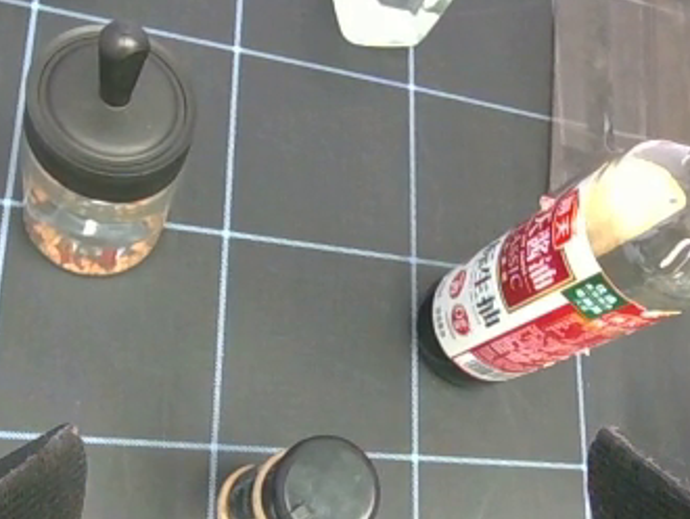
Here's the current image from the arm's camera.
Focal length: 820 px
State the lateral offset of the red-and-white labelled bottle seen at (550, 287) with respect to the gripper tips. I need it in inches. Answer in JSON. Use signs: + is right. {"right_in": 3.3}
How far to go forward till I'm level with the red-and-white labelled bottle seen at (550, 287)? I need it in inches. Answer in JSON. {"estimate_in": 5.7}
